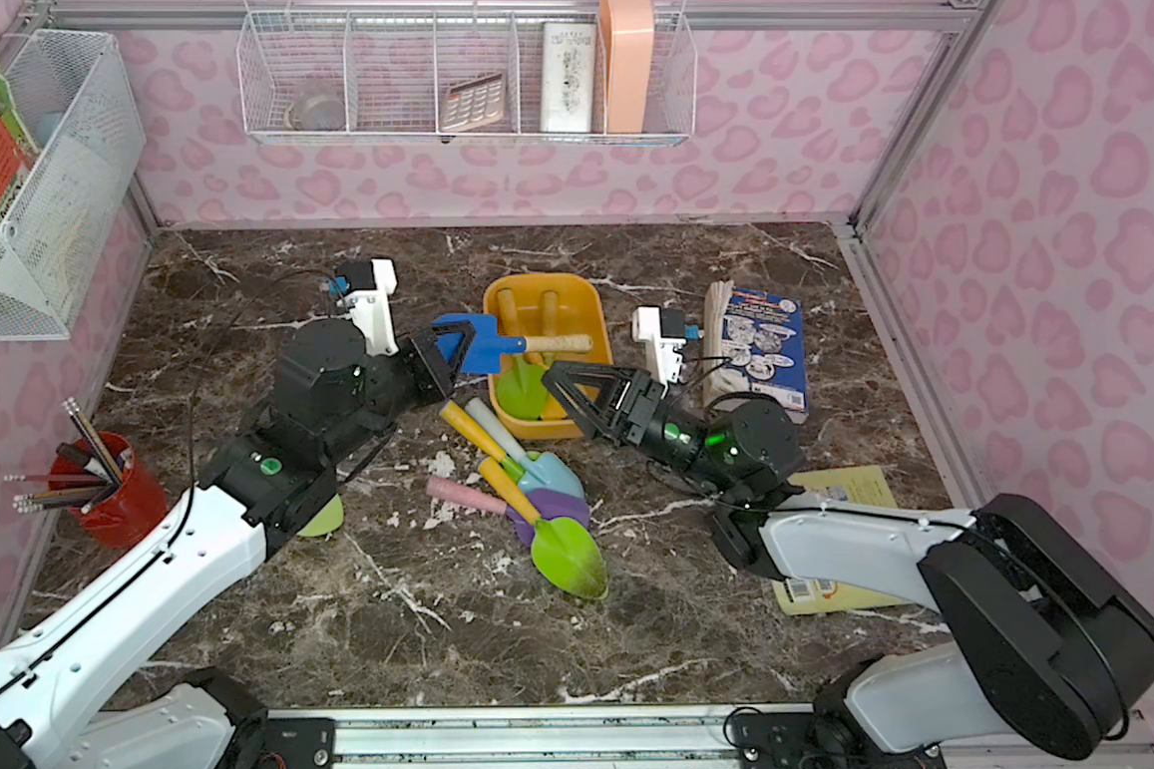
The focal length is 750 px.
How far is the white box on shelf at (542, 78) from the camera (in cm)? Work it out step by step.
Opposite edges: (542, 133), (543, 22)
Actual span ≈ 13.8 cm
Span in the image = √((543 − 542)² + (133 − 22)²) = 111 px
Depth = focal length × actual span / span in the image = 750 × 13.8 / 111 = 93.2 cm
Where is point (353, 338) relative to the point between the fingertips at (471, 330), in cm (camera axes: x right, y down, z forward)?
-9.1, -0.4, -16.7
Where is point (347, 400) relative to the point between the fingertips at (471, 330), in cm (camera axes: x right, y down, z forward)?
-9.5, 4.4, -16.6
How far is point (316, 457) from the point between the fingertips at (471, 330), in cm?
22.2
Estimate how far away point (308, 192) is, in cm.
123.4
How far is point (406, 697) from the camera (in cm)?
79.3
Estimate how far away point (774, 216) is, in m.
1.269
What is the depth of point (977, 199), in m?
1.014
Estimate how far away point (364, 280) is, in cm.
67.7
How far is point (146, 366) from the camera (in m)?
1.067
